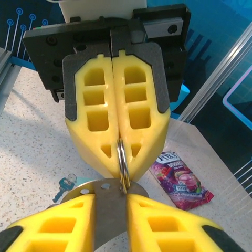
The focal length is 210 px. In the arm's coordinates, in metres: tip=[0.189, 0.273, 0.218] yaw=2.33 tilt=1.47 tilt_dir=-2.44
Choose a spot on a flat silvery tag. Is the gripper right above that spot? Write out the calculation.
Flat silvery tag: pixel (111, 210)
Where the gripper would land: (110, 204)
Error right in the picture ~ 0.003 m
Error up in the picture ~ 0.002 m
Picture right, in the arm's axes = (cos(yaw), sin(yaw)) = (cos(2.33), sin(2.33)) = (-0.688, 0.725)
Picture up, in the arm's axes = (-sin(yaw), cos(yaw)) = (-0.725, -0.688)
Move = error right * picture right + error up * picture up = 0.003 * (-0.688, 0.725) + 0.002 * (-0.725, -0.688) = (-0.004, 0.001) m
Target = tip + move = (0.189, 0.273) + (-0.004, 0.001) = (0.185, 0.274) m
Distance to move = sqrt((-0.004)**2 + 0.001**2) = 0.004 m
Lined up (within 0.02 m)? 0.004 < 0.02, so yes
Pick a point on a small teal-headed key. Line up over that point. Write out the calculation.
Small teal-headed key: pixel (65, 185)
Where the gripper would land: (110, 204)
Error right in the picture ~ 0.018 m, ignoring height (the point only appears left of the landing spot because of the viewpoint)
Error up in the picture ~ 0.180 m
Picture right, in the arm's axes = (cos(yaw), sin(yaw)) = (cos(2.33), sin(2.33)) = (-0.688, 0.725)
Picture up, in the arm's axes = (-sin(yaw), cos(yaw)) = (-0.725, -0.688)
Move = error right * picture right + error up * picture up = 0.018 * (-0.688, 0.725) + 0.180 * (-0.725, -0.688) = (-0.143, -0.111) m
Target = tip + move = (0.189, 0.273) + (-0.143, -0.111) = (0.046, 0.162) m
Distance to move = sqrt((-0.143)**2 + (-0.111)**2) = 0.181 m
Lined up before moving (within 0.02 m)? 0.181 >= 0.02, so no
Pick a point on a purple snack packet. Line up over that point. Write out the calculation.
Purple snack packet: pixel (181, 180)
Where the gripper would land: (110, 204)
Error right in the picture ~ 0.263 m
Error up in the picture ~ 0.262 m
Picture right, in the arm's axes = (cos(yaw), sin(yaw)) = (cos(2.33), sin(2.33)) = (-0.688, 0.725)
Picture up, in the arm's axes = (-sin(yaw), cos(yaw)) = (-0.725, -0.688)
Move = error right * picture right + error up * picture up = 0.263 * (-0.688, 0.725) + 0.262 * (-0.725, -0.688) = (-0.371, 0.010) m
Target = tip + move = (0.189, 0.273) + (-0.371, 0.010) = (-0.182, 0.283) m
Distance to move = sqrt((-0.371)**2 + 0.010**2) = 0.371 m
Lined up before moving (within 0.02 m)? 0.371 >= 0.02, so no
